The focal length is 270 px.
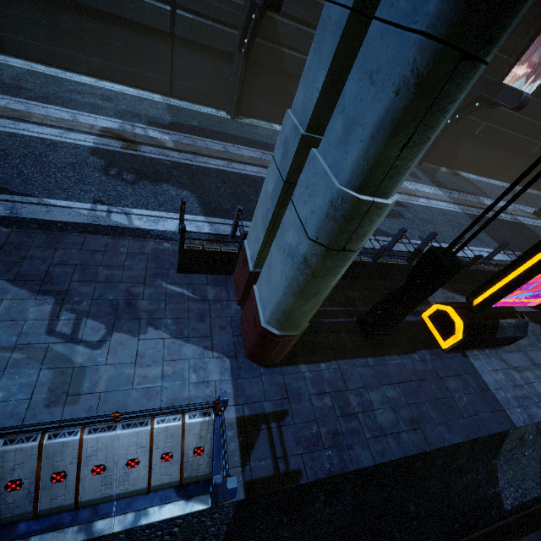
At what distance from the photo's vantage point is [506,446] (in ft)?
19.5

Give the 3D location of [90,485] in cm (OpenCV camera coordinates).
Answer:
(-201, 240, 301)

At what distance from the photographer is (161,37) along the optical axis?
432 inches

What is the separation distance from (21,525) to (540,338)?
12.2 meters

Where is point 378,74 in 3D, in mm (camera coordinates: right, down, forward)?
(838, -1522, 2104)

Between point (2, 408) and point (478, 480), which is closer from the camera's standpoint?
point (2, 408)

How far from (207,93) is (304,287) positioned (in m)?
13.1

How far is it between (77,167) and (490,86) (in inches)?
717

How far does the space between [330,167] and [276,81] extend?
13013mm

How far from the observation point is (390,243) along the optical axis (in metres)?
8.11

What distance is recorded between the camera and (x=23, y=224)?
5.54 metres

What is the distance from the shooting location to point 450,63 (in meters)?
1.81

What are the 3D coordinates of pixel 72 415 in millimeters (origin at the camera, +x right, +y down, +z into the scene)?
(-2719, 1989, 3711)

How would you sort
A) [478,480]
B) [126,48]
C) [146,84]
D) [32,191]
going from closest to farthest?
1. [478,480]
2. [32,191]
3. [126,48]
4. [146,84]

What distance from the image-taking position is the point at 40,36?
1025 centimetres

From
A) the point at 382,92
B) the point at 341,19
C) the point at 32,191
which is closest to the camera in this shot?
the point at 382,92

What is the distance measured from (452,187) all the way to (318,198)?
57.3 ft

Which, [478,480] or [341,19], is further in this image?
[478,480]

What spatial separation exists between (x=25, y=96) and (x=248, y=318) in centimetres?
1080

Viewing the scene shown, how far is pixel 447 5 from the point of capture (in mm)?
1640

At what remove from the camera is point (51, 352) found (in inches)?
163

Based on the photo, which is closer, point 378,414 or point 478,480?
point 378,414

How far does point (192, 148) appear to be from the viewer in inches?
385
